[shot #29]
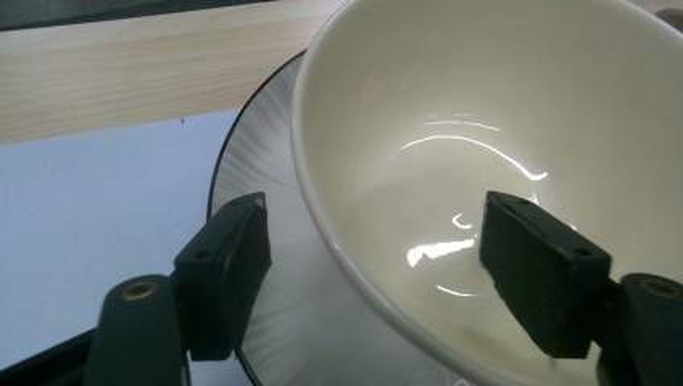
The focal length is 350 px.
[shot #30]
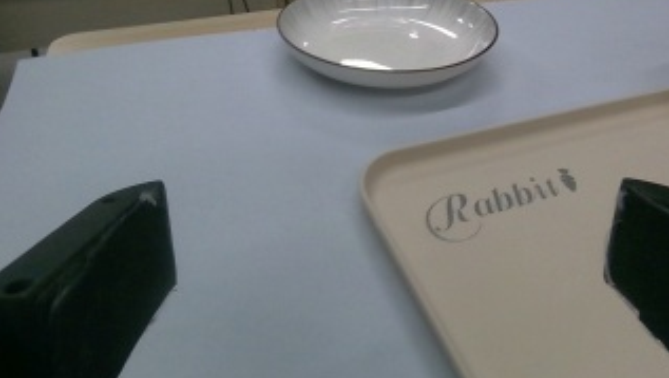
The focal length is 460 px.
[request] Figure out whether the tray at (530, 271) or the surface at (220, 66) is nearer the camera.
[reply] the tray at (530, 271)
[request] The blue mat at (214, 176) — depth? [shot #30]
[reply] approx. 28.1 cm
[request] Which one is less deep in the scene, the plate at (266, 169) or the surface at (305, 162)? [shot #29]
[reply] the surface at (305, 162)
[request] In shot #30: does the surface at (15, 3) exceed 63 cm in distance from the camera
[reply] yes
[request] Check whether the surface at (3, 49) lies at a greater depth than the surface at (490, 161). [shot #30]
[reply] yes
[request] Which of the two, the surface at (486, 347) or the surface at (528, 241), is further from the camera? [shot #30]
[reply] the surface at (528, 241)
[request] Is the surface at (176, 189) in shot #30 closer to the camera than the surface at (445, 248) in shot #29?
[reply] no
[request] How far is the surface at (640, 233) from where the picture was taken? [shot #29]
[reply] approx. 13.6 cm
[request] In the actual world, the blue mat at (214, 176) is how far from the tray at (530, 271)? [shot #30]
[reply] approx. 18.5 cm
